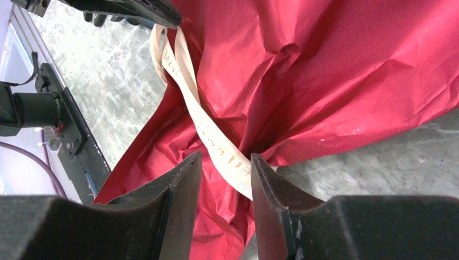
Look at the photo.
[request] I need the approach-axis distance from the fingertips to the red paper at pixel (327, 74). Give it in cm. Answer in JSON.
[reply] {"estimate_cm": 4.9}
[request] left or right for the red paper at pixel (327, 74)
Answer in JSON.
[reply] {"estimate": "right"}
